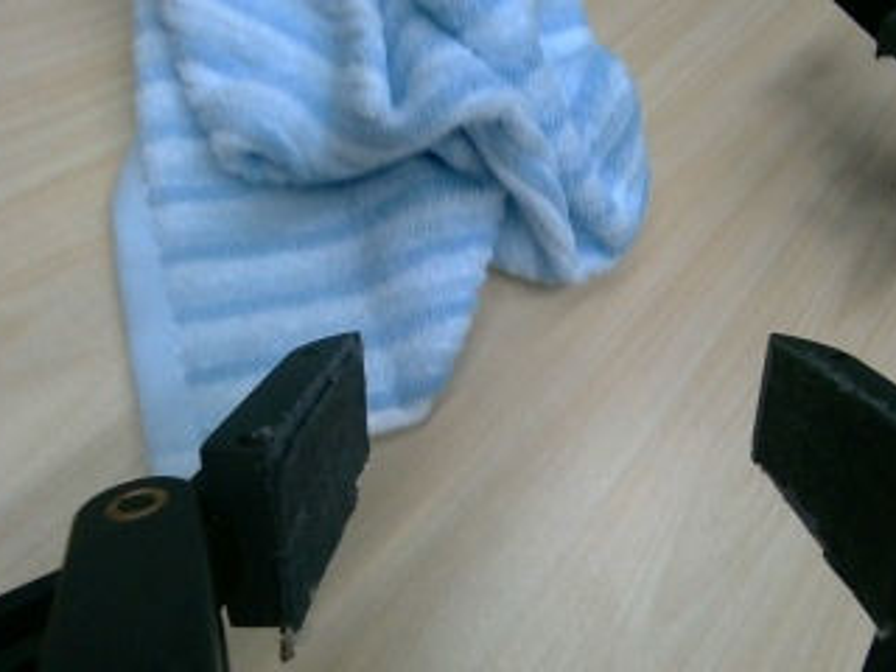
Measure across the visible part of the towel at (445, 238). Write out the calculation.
True size ≈ 16.0 cm
Endpoints: (116, 238), (634, 238)
Apparent size = 634 - 116 = 518 px
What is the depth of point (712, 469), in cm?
21.4
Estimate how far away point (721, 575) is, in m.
0.199
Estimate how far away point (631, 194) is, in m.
0.208
